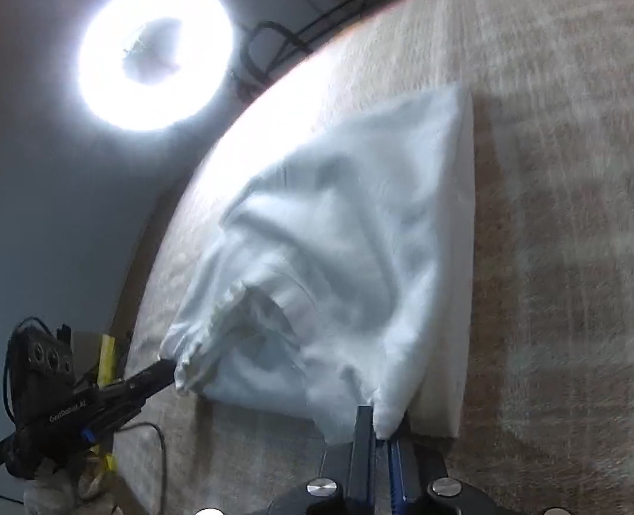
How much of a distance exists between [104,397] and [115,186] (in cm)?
252.3

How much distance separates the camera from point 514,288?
11.9 centimetres

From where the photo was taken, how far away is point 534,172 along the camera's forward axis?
0.135m

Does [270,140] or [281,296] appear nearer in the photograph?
[281,296]

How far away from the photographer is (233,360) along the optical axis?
0.199 m

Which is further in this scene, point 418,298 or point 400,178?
point 400,178

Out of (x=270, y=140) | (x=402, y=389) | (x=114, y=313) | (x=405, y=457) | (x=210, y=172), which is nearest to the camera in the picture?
(x=405, y=457)

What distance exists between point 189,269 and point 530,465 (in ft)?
1.273

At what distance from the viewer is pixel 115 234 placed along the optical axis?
2366 millimetres

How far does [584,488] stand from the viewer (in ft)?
0.223

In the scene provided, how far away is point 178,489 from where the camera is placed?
236 millimetres

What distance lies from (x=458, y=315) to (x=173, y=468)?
0.273 m

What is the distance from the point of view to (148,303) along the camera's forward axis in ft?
1.624

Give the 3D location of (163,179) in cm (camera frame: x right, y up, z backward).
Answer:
(-113.5, 60.1, -245.8)

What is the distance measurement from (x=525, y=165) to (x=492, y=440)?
0.390 feet

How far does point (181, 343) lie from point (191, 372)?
4.6 centimetres

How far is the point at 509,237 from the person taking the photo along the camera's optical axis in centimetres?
13.1

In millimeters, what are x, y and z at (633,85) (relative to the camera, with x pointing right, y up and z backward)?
(149, 98, -113)

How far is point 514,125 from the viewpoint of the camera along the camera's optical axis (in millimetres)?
156

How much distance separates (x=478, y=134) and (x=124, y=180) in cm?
271.7

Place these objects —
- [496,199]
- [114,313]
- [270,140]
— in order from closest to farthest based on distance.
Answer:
1. [496,199]
2. [270,140]
3. [114,313]

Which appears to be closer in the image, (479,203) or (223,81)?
(479,203)

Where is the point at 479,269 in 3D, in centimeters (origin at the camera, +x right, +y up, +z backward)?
(6.5, -0.4, -13.5)
